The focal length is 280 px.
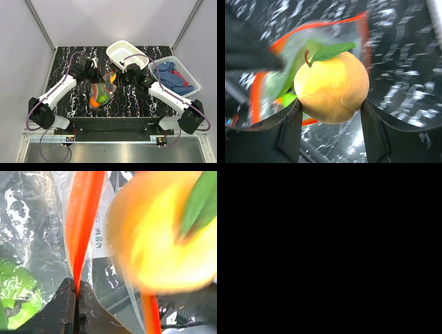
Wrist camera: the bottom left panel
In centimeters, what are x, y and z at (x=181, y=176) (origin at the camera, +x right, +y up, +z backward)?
(3.9, 4.1, -15.5)

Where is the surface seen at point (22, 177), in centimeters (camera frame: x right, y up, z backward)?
(-9.3, 8.1, -29.6)

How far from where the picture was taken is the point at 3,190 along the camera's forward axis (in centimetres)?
28.8

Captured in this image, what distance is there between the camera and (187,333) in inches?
26.57

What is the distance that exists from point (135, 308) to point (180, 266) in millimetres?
363

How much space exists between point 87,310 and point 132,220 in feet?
0.229

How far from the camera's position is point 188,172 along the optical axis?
0.513ft

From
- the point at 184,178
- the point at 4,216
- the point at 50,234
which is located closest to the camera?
the point at 184,178

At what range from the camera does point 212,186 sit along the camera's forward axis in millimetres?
141

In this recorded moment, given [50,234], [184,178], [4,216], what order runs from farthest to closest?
[50,234] → [4,216] → [184,178]

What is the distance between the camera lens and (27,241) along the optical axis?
0.317 m

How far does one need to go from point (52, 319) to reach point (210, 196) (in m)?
0.098

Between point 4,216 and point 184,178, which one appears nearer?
point 184,178

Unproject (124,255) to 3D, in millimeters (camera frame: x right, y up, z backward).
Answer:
(9, -1, -162)

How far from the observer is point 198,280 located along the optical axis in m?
0.158

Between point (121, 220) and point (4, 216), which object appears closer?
point (121, 220)

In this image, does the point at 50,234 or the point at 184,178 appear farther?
the point at 50,234

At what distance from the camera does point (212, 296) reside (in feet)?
0.561

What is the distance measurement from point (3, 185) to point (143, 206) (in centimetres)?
19.1

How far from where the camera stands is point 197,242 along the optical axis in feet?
0.493

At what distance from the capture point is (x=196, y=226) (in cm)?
14.6

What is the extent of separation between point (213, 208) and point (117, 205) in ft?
0.174
